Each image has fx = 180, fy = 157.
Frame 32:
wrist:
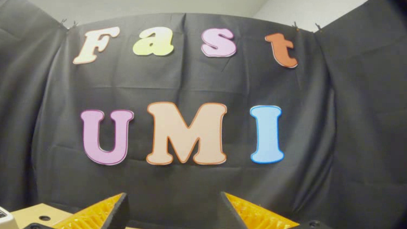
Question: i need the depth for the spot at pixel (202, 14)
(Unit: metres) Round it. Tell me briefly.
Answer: 0.91 m from the camera.

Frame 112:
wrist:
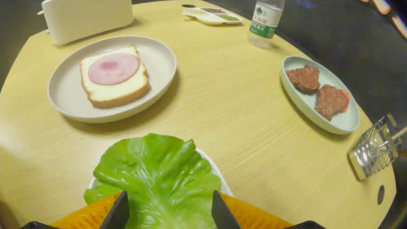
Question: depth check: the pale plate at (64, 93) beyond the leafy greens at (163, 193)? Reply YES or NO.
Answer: YES

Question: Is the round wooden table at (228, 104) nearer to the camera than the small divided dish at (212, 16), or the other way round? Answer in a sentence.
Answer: The round wooden table is in front.

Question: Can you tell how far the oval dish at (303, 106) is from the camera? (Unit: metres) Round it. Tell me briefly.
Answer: Depth: 0.26 m.

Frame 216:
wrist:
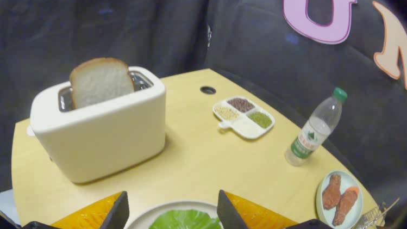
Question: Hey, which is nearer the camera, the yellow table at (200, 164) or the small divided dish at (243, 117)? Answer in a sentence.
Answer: The nearer one is the yellow table.

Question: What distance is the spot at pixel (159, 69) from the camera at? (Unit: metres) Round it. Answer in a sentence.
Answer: It's about 0.80 m away.

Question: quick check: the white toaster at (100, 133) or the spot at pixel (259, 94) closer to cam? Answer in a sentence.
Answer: The nearer one is the white toaster at (100, 133).

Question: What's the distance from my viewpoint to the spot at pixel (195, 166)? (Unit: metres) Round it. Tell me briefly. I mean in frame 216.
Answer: Close to 0.35 m.

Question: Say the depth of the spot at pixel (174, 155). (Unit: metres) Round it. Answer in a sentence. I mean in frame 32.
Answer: That's 0.72 m.

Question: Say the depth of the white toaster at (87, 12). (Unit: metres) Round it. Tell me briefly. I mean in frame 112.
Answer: Approximately 0.28 m.

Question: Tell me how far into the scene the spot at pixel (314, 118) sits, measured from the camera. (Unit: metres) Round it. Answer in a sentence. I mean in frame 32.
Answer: I'd estimate 0.76 m.

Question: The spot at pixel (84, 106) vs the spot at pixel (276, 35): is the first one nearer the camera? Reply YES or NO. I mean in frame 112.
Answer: YES

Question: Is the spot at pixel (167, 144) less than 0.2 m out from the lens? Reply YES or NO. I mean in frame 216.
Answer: NO

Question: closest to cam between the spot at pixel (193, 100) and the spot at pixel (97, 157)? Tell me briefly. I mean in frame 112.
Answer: Should be the spot at pixel (97, 157).

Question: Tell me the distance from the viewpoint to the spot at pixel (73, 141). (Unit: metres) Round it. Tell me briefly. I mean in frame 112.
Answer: Around 0.18 m.

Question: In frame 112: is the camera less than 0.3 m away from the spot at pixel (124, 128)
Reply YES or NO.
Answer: YES

